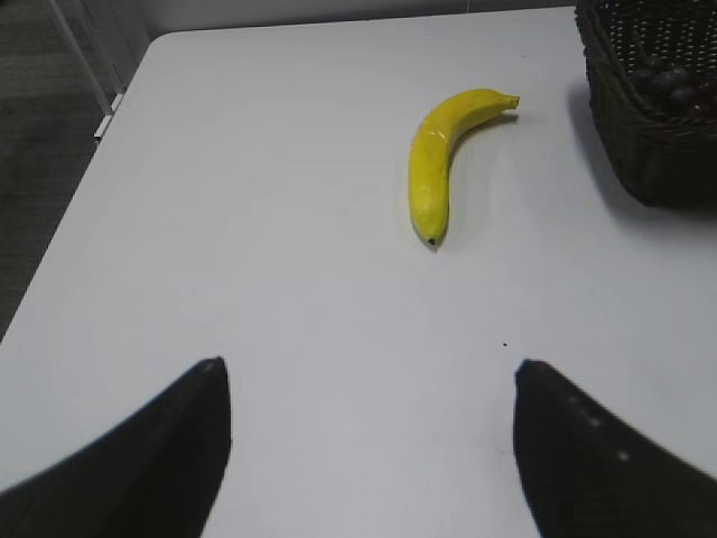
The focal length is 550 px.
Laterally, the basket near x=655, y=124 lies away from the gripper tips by 189 millimetres to the right.
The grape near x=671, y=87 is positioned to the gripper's right.
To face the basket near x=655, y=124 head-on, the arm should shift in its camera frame up.
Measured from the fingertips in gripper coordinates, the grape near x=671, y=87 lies 243 millimetres to the right, 35 millimetres up and 357 millimetres forward.
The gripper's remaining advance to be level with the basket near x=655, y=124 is 266 millimetres.
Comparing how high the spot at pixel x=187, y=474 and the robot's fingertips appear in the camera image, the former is lower.
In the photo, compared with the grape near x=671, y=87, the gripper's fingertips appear lower.
